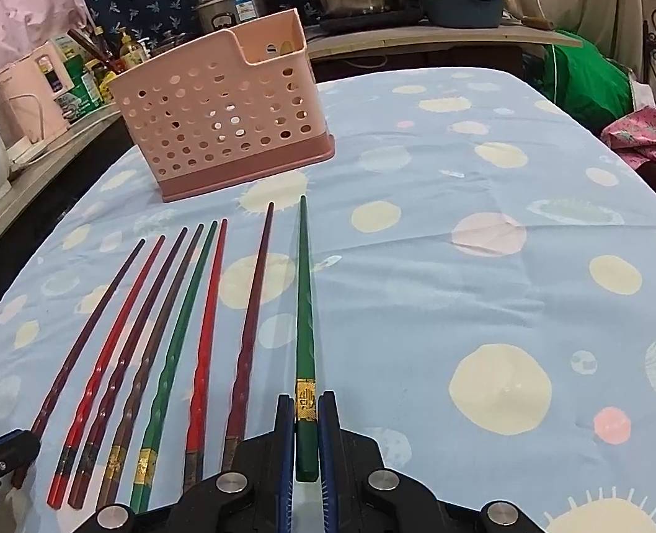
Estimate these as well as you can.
> How far away does the rice cooker @ 236,5 sit from the point where this was shot? Measure in millimeters.
Approximately 887mm
> Answer this for the image: the basket @ 221,110 closer to the camera than pixel 546,232?
No
> Which sits further from the lens, pixel 175,15 or pixel 67,171?
Pixel 175,15
> What's the distance to pixel 137,219 from the camera position? Measure in millimeters.
Approximately 366mm
> At what distance from the camera does pixel 21,185 appear? Measure in millimeters.
Approximately 471mm
> Pixel 569,347 closer than 60mm to the lens?
No
> From this vantage point, how far off is pixel 88,339? Measure in millimeters.
Approximately 242mm
> Based on this photo, what's the distance between the rice cooker @ 236,5 and the basket @ 221,110? Measure in millimeters.
Approximately 851mm
